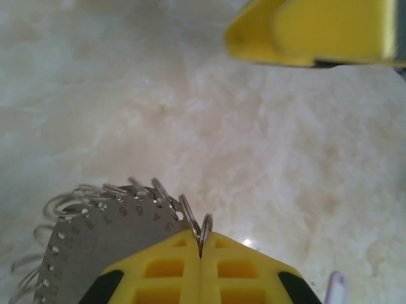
[INFO] the spot at pixel column 343, row 247 depth value (centimetres): 26.6
[INFO] the spot at pixel column 75, row 60 depth value (centimetres): 21.1
[INFO] the spot at pixel column 176, row 150 depth value (centimetres): 22.4
[INFO] the spot at pixel column 342, row 144 depth value (centimetres): 32.1
[INFO] the spot at pixel column 15, row 176 depth value (centimetres): 16.9
[INFO] the spot at pixel column 248, row 51 depth value (centimetres): 14.2
[INFO] line length the spot at pixel column 75, row 60 to the spot at pixel column 138, row 49 (centimetres): 6.1
